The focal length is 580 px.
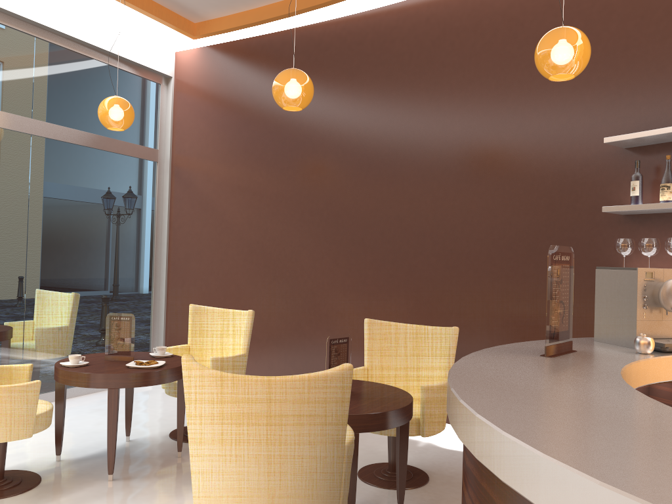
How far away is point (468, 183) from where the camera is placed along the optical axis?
4.80 m

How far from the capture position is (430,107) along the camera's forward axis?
16.6 ft

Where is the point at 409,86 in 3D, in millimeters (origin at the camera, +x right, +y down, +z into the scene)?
(654, -1480, 5199)

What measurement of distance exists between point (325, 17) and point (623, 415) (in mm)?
5355

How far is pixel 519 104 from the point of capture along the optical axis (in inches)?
178

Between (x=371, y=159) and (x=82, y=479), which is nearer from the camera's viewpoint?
(x=82, y=479)

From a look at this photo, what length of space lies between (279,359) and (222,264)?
4.06ft

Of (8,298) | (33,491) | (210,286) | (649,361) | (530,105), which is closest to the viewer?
(649,361)

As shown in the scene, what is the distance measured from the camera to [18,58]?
520 centimetres

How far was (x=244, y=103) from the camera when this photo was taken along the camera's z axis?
626cm

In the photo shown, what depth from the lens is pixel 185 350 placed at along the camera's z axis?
195 inches

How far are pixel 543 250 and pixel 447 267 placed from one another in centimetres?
85

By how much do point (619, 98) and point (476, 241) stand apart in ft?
4.82

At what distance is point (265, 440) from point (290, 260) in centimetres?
375

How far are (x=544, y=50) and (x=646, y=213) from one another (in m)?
1.34

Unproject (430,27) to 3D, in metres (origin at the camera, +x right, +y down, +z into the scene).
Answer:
(0.83, -1.96, 5.08)

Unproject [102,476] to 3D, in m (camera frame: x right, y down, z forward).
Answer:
(-1.50, 1.44, 3.75)

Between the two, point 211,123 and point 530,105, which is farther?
point 211,123

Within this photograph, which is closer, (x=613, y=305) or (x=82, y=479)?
(x=613, y=305)

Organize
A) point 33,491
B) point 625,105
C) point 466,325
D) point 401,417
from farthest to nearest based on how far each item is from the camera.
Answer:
point 466,325, point 625,105, point 33,491, point 401,417

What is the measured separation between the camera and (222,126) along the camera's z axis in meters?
6.40

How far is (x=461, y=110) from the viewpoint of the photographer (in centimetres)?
487

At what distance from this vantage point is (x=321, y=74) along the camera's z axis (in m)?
5.76
